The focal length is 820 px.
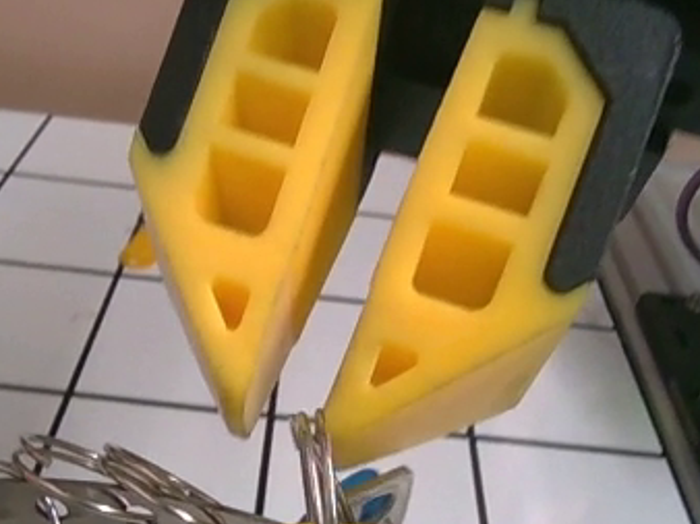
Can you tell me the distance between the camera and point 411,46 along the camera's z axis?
0.478 ft

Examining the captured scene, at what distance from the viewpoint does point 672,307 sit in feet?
1.668

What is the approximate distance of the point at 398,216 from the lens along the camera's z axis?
0.105 m

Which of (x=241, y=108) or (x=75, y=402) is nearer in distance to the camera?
(x=241, y=108)

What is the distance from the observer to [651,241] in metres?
0.585

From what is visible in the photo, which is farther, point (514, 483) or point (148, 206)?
point (514, 483)

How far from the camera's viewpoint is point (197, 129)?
10.8 centimetres

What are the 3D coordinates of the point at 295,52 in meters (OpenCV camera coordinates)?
(-0.008, -0.030, 0.118)

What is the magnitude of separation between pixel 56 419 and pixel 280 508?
0.380 ft

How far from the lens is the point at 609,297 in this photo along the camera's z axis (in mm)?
523

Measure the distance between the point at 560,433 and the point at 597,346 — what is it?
8.2cm

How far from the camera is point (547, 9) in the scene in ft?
0.356

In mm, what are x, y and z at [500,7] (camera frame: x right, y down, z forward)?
(20, -34, 109)

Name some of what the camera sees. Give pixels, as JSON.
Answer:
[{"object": "small split ring", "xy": [319, 473]}, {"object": "blue tag", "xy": [382, 493]}]

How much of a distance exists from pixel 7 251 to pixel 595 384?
349mm

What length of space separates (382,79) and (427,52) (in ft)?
0.036

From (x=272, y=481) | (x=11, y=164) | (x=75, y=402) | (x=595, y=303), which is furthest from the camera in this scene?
(x=11, y=164)

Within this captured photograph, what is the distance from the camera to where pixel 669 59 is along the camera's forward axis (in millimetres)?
107
